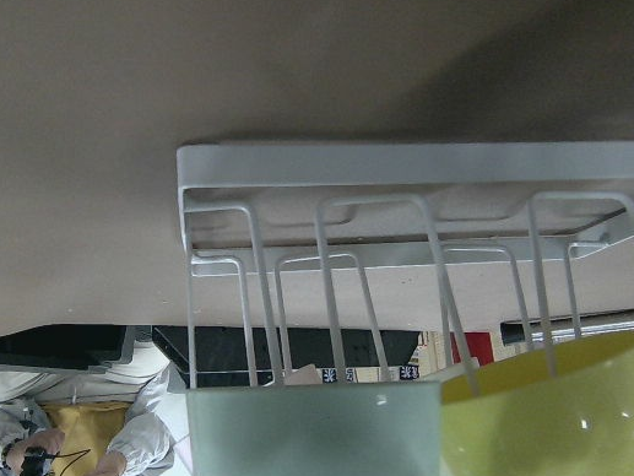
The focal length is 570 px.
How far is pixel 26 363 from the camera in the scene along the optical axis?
1.649 ft

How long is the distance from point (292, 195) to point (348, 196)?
0.031 meters

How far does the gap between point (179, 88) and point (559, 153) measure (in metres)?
0.133

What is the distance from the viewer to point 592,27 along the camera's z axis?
14.4cm

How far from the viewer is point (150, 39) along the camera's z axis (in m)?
0.131

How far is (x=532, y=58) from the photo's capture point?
0.507 ft

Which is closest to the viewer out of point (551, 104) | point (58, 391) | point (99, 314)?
point (551, 104)

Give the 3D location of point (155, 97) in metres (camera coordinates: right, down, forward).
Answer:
(-0.044, -0.038, 0.155)

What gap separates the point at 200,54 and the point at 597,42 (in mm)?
101

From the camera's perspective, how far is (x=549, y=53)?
0.153 meters

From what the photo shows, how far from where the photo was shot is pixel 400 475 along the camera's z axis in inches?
5.50

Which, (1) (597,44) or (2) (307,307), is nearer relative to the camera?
(1) (597,44)

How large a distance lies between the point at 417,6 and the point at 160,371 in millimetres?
1509

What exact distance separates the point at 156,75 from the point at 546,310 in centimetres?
16.2

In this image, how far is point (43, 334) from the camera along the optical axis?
516mm

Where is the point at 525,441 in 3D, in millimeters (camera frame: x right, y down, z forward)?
(58, 56, 159)

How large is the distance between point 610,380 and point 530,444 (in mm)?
27

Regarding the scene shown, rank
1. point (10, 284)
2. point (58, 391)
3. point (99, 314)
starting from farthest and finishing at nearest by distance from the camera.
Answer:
point (58, 391) → point (99, 314) → point (10, 284)

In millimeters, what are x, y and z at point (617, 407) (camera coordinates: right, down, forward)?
(81, 46, 156)

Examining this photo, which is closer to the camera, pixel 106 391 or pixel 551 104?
pixel 551 104

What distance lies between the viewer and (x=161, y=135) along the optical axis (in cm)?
17.6

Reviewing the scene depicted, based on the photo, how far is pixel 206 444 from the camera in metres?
0.146

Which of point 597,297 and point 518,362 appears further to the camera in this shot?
point 597,297
